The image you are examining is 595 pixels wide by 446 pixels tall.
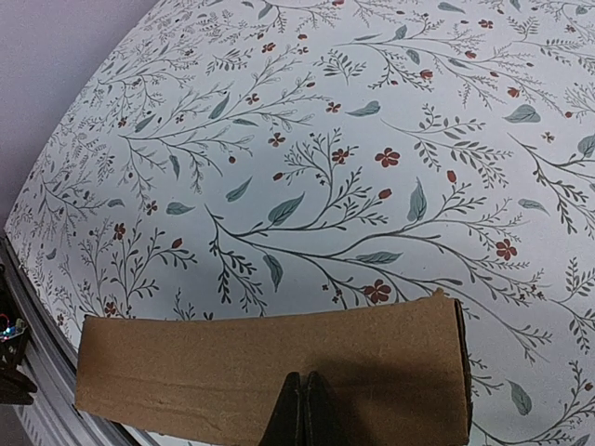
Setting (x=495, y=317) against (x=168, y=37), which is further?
(x=168, y=37)

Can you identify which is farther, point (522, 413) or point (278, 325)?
point (522, 413)

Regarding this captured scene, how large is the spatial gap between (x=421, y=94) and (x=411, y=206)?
0.334 ft

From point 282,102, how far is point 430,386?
25.3cm

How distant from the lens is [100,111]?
390 millimetres

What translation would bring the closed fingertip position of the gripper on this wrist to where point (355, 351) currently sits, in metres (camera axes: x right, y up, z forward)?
(0.017, 0.011, 0.002)

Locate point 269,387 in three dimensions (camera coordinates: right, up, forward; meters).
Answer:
(-0.010, -0.057, 0.098)

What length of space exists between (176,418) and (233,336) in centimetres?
4.2

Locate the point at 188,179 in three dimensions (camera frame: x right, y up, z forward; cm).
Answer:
(-10.0, 3.7, 27.3)

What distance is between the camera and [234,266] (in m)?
0.227

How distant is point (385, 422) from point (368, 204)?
15.2cm

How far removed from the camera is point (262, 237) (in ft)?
0.747

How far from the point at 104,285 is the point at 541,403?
362 mm

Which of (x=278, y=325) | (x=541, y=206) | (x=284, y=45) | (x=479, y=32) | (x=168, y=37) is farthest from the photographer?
(x=168, y=37)

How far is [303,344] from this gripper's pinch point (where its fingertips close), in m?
0.014

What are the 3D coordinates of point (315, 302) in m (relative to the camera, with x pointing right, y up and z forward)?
(0.011, -0.052, 0.199)

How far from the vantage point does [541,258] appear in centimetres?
16.1

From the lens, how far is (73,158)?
370mm

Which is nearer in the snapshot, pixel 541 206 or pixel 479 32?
pixel 541 206

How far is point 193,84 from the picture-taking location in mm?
329

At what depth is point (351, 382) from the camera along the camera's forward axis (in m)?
0.091

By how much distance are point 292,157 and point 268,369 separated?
17.6 centimetres

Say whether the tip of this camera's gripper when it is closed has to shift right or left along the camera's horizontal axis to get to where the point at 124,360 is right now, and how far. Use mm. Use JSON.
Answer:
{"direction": "left", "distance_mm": 80}

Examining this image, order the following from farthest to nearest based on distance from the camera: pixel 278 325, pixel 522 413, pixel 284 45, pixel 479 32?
pixel 284 45 → pixel 479 32 → pixel 522 413 → pixel 278 325

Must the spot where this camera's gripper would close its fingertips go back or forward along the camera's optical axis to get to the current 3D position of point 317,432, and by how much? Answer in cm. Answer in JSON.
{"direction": "back", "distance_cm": 3.3}

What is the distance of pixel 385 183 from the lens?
214 mm

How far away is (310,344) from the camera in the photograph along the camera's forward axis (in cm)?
10.2
